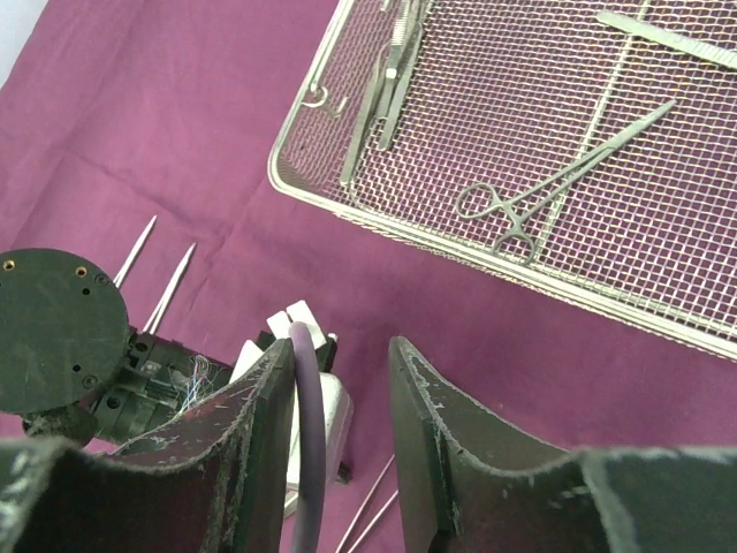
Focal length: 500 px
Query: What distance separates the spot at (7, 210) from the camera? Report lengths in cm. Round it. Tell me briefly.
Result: The distance from the camera to the spot at (7, 210) is 62 cm.
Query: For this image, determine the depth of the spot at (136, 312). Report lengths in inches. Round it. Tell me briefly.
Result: The camera is separated from the spot at (136, 312) by 18 in.
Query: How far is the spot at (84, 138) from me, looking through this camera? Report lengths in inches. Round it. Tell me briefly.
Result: The spot at (84, 138) lies at roughly 23 in from the camera.
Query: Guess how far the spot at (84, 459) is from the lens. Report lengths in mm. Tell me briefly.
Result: Seen from the camera, the spot at (84, 459) lies at a depth of 35 mm.
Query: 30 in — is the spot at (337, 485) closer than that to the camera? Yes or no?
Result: Yes
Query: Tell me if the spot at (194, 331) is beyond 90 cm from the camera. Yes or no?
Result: No
